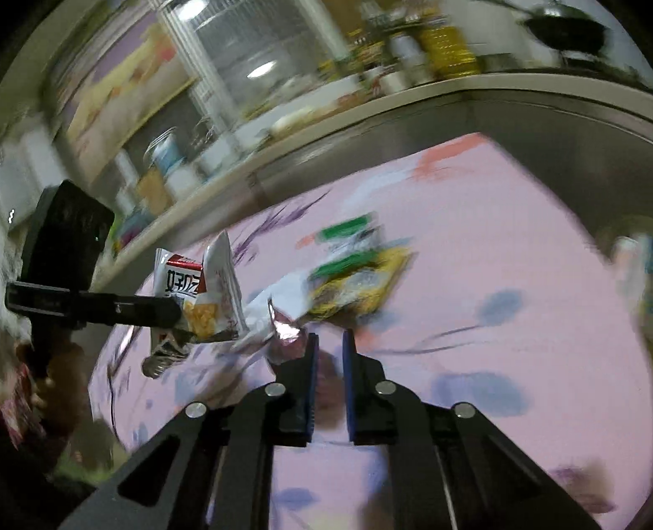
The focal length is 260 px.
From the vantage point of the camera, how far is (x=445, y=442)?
0.180 ft

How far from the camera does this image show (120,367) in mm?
376

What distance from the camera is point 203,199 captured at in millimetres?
772

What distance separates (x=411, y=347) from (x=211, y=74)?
5.174 feet

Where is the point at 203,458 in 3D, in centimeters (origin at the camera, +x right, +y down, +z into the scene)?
(-3.4, 5.3, 4.9)

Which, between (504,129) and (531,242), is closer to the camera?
(531,242)

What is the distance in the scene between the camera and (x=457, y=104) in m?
0.638

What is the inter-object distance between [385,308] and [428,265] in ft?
0.182

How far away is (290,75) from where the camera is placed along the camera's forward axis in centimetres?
105.7

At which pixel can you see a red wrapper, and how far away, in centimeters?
(287, 329), 23.1 centimeters

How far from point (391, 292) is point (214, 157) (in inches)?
50.17

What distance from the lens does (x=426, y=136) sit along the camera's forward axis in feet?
2.306

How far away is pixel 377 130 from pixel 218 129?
2.903 ft

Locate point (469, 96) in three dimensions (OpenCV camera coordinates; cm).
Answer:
(45.2, -54.9, 59.2)

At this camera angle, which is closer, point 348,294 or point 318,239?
point 348,294

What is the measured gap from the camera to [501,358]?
0.400 ft

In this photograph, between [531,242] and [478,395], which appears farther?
[531,242]

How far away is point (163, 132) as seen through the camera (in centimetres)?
110.3
